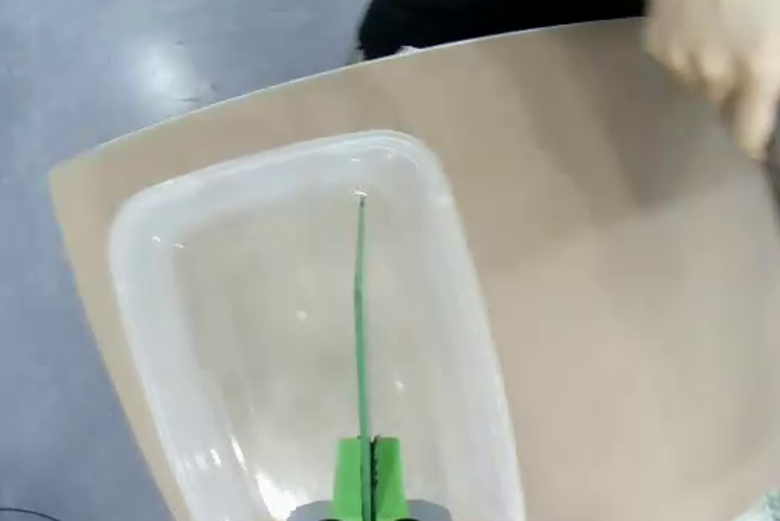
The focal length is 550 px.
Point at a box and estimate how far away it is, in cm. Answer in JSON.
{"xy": [208, 343], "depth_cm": 40.7}
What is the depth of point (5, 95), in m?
1.063
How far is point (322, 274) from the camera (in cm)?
41.9
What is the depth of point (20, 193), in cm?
110.5
